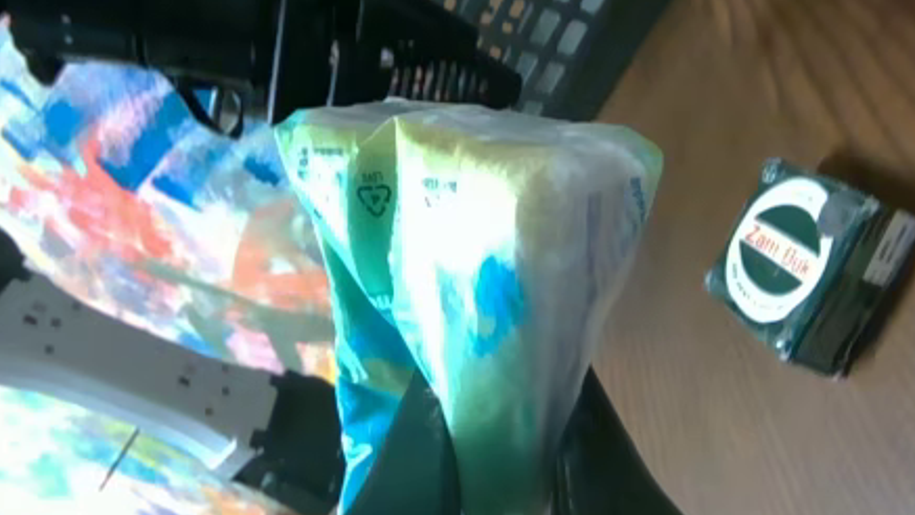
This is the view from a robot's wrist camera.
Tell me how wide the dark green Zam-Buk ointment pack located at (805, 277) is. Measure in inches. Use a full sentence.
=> Side to side, the width of the dark green Zam-Buk ointment pack located at (805, 277) is about 2.4 in.
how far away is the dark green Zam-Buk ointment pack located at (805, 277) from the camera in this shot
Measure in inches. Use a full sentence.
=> In this image, the depth of the dark green Zam-Buk ointment pack located at (805, 277) is roughly 9.3 in.
